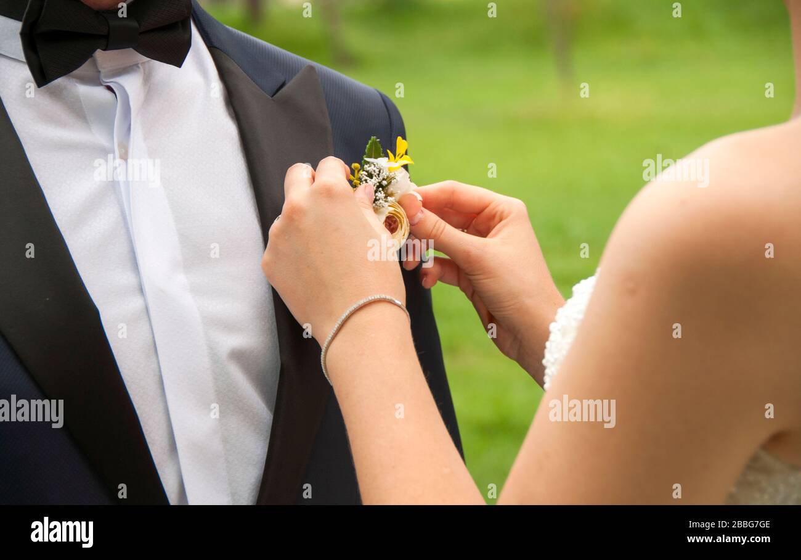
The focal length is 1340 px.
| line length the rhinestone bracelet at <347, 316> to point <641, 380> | 21 cm |
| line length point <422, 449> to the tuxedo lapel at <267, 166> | 24 cm |
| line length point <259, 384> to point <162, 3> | 27 cm |
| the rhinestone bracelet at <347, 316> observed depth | 84 cm |
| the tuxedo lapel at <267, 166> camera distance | 92 cm |
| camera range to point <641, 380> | 71 cm |
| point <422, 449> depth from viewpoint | 80 cm |
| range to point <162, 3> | 90 cm |
